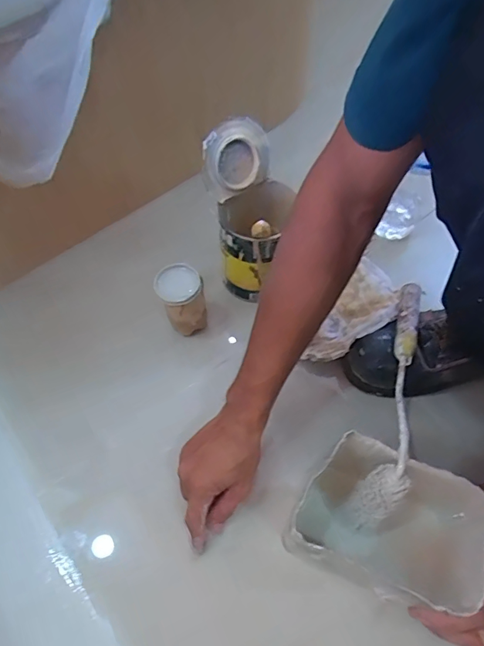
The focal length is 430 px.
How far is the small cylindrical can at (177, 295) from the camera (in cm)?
58.2
